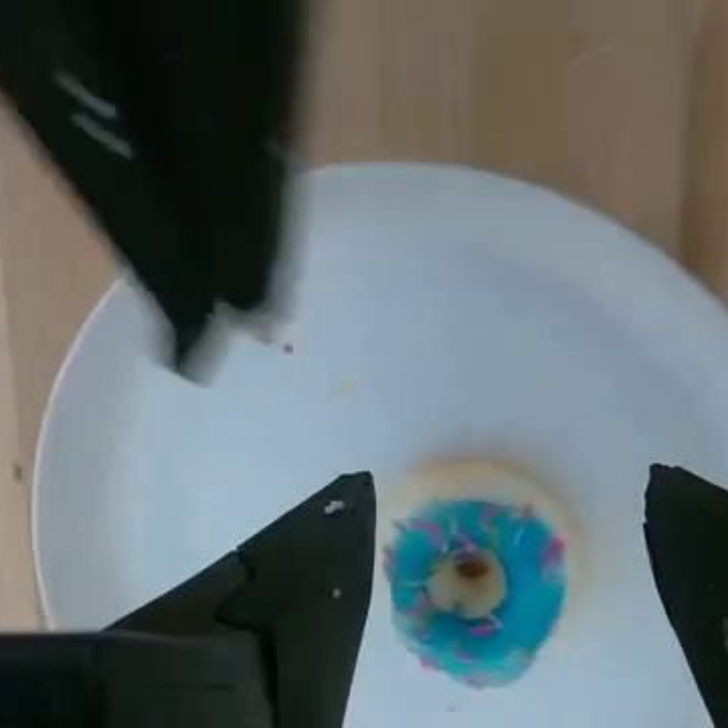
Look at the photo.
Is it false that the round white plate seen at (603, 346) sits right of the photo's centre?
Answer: no
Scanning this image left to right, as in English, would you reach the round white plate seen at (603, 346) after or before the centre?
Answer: after
